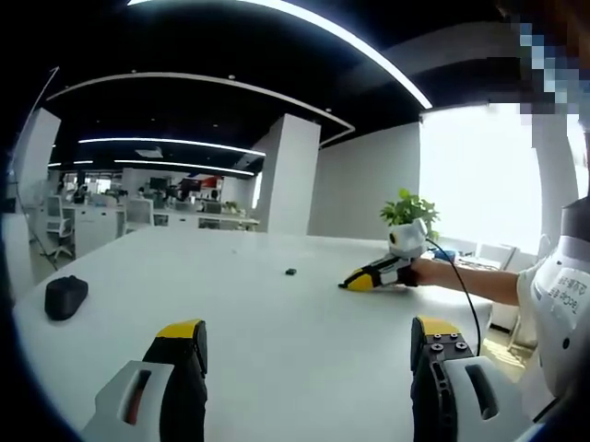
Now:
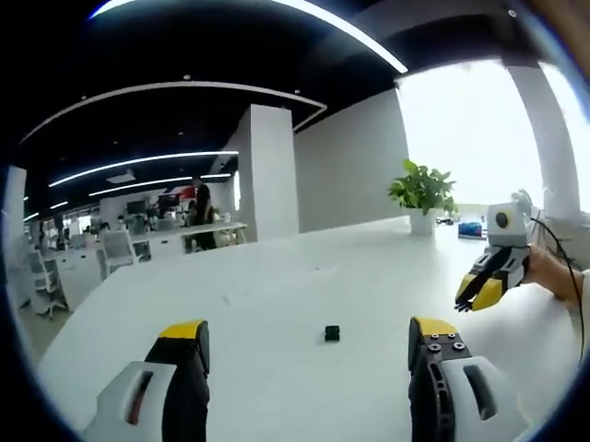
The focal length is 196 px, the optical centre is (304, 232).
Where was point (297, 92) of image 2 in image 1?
[328, 110]
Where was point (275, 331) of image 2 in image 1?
[260, 266]
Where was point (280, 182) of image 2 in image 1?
[298, 191]
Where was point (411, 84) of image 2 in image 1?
[434, 120]
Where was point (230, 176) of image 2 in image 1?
[254, 175]
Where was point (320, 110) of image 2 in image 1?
[347, 131]
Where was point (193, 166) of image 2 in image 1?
[220, 158]
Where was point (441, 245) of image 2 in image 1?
hidden
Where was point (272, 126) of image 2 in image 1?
[301, 137]
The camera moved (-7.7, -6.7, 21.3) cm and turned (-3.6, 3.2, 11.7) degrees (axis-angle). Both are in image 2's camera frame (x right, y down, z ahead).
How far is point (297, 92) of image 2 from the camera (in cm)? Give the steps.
In image 1: (328, 110)
Lens distortion: too large to triangulate
Depth ≈ 271.3 cm
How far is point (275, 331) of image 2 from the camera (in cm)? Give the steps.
In image 1: (260, 266)
Lens distortion: too large to triangulate
Depth ≈ 25.8 cm
